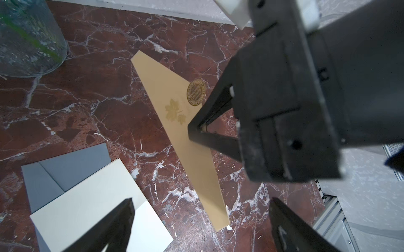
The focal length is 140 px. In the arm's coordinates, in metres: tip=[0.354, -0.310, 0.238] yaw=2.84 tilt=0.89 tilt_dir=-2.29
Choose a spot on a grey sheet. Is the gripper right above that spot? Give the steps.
Grey sheet: pixel (65, 166)
Where the gripper would land: (152, 185)
Offset right in the picture ≈ -0.144 m
Offset up in the picture ≈ 0.034 m
Picture right, in the arm's axes = (cos(yaw), sin(yaw)) = (cos(2.84), sin(2.84)) = (-0.955, 0.297)
Picture up, in the arm's axes = (-sin(yaw), cos(yaw)) = (-0.297, -0.955)
Move = offset right * picture right + offset up * picture up = -0.144 * (-0.955, 0.297) + 0.034 * (-0.297, -0.955) = (0.127, -0.075) m
Target = tip + move = (0.354, -0.310) + (0.127, -0.075) = (0.481, -0.385) m
Length of the move = sqrt(0.127^2 + (-0.075)^2) = 0.147 m
Lined up (within 0.02 m)? 0.147 >= 0.02, so no
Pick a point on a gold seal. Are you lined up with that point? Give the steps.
Gold seal: pixel (197, 92)
Where the gripper would land: (152, 185)
Offset right in the picture ≈ 0.007 m
Offset up in the picture ≈ 0.094 m
Picture right, in the arm's axes = (cos(yaw), sin(yaw)) = (cos(2.84), sin(2.84)) = (-0.955, 0.297)
Picture up, in the arm's axes = (-sin(yaw), cos(yaw)) = (-0.297, -0.955)
Move = offset right * picture right + offset up * picture up = 0.007 * (-0.955, 0.297) + 0.094 * (-0.297, -0.955) = (-0.035, -0.088) m
Target = tip + move = (0.354, -0.310) + (-0.035, -0.088) = (0.319, -0.398) m
Length of the move = sqrt((-0.035)^2 + (-0.088)^2) = 0.095 m
Lined up (within 0.02 m)? 0.095 >= 0.02, so no
